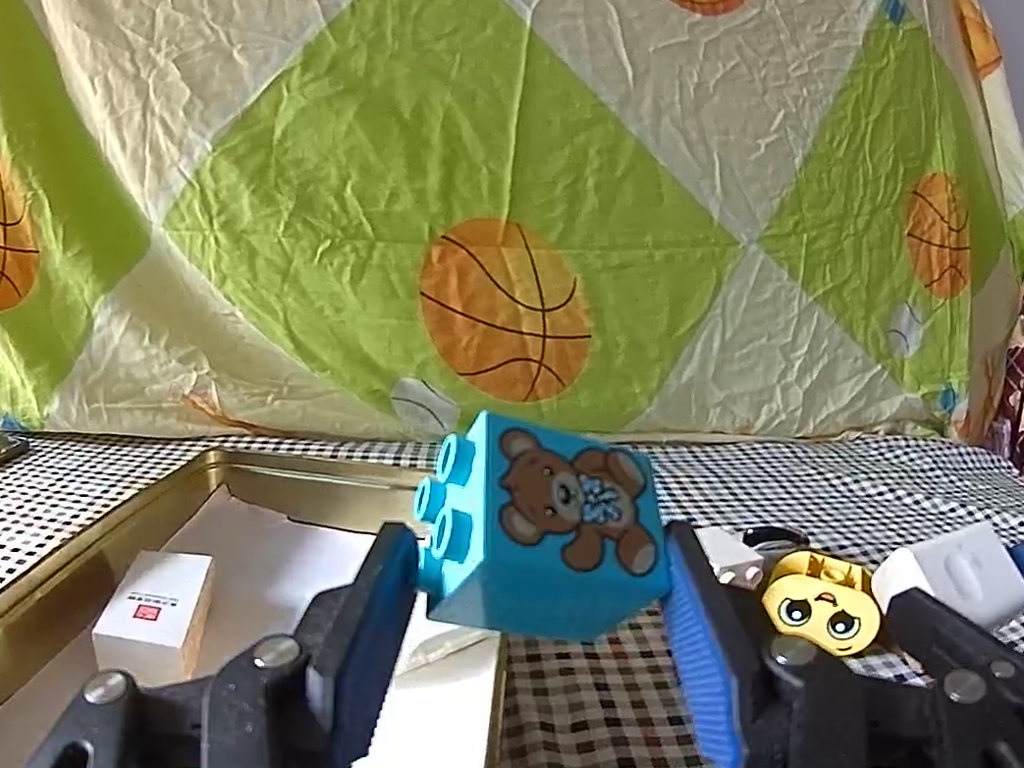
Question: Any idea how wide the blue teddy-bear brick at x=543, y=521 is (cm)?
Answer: 4.8

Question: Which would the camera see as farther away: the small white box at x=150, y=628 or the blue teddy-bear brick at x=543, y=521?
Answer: small white box

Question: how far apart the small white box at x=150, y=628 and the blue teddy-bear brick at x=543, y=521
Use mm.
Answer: 191

